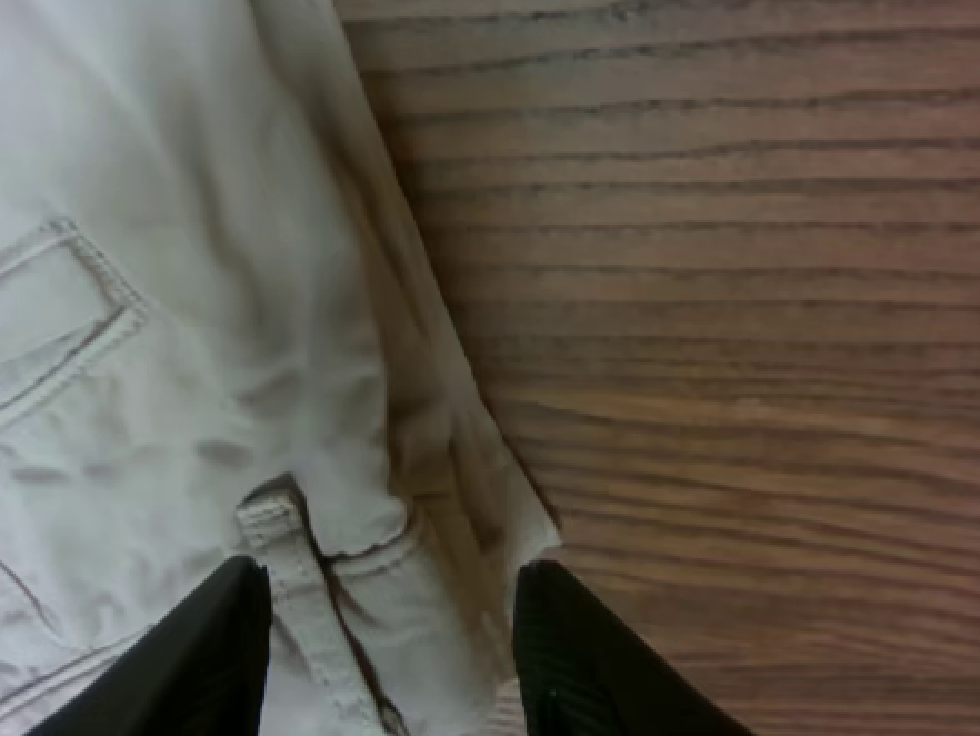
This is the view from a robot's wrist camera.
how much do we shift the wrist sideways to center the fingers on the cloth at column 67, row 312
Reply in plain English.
It's 76mm to the left.
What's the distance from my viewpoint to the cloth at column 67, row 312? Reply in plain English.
About 170mm.
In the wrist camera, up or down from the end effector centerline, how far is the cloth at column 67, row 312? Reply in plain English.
Should be 5mm up.
